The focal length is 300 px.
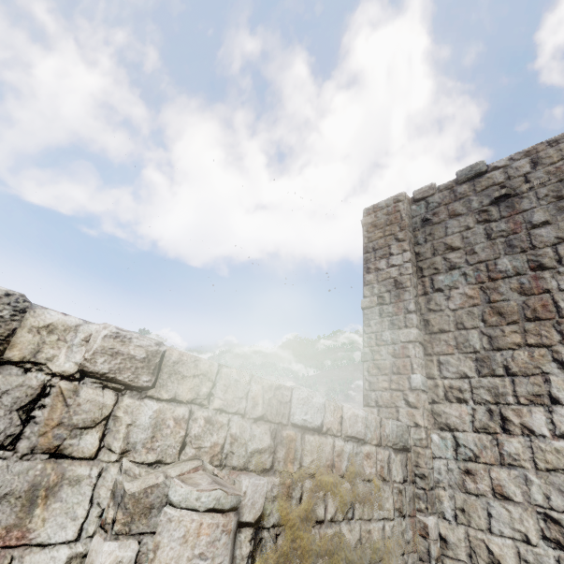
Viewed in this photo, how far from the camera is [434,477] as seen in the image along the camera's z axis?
5551 mm

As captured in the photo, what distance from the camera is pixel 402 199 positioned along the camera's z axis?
325 inches

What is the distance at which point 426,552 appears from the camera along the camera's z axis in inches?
194

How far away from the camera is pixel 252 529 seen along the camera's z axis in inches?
105

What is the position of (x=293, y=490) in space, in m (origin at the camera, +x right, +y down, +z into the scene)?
(0.13, 2.35, 3.40)

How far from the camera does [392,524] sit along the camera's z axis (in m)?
4.63

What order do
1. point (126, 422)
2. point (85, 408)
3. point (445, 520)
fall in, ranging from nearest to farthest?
point (85, 408)
point (126, 422)
point (445, 520)

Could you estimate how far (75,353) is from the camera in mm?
2239

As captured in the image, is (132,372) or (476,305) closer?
(132,372)

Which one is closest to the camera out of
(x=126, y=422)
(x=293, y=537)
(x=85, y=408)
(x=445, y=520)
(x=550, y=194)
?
(x=85, y=408)

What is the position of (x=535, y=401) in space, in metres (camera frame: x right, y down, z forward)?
(4.21, 1.99, 4.98)

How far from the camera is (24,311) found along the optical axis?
2.07m

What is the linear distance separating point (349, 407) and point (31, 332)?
3.94 meters

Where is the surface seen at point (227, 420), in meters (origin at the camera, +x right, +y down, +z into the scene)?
(-0.54, 1.39, 3.01)

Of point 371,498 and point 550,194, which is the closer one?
point 371,498

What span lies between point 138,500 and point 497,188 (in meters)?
8.49

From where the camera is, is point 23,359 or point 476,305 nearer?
point 23,359

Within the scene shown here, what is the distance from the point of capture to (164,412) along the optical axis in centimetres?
260

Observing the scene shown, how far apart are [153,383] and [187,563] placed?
4.09 ft

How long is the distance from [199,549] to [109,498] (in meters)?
0.73

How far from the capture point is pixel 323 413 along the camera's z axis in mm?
3985

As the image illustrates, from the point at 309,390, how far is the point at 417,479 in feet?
11.0

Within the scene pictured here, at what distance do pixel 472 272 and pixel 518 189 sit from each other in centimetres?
211
